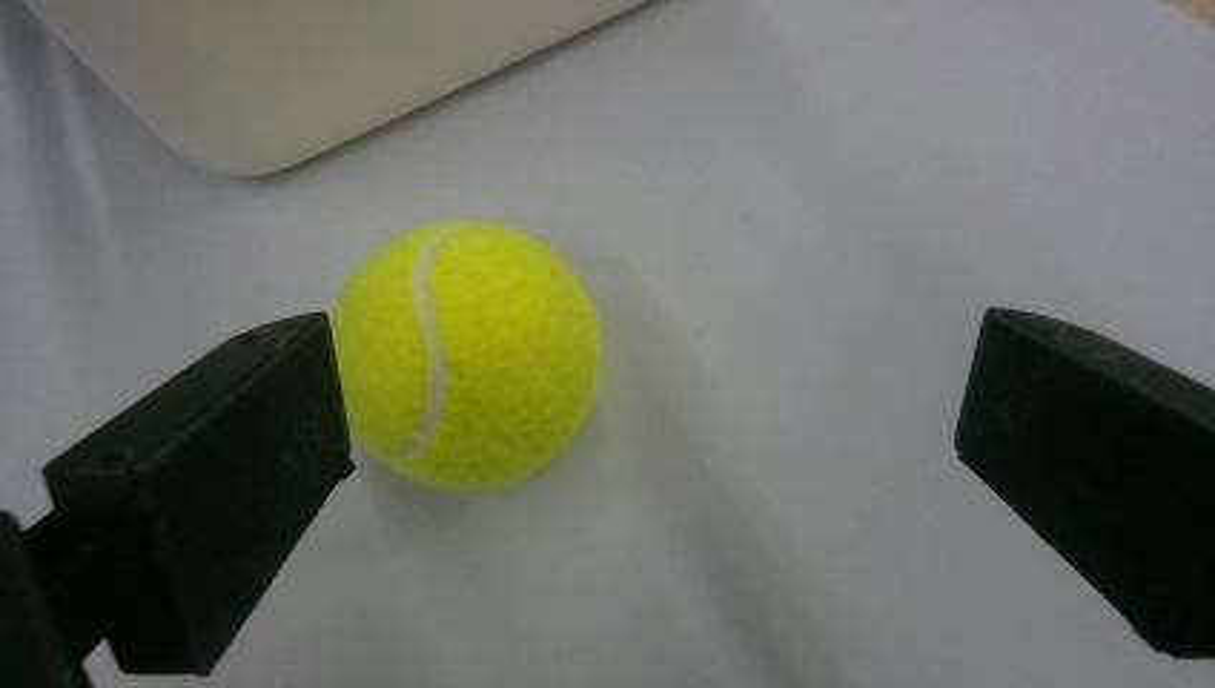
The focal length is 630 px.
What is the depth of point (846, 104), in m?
0.235
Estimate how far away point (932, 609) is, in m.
0.158
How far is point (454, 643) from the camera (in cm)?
15.9
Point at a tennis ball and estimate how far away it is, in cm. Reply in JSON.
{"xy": [465, 325], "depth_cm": 12.9}
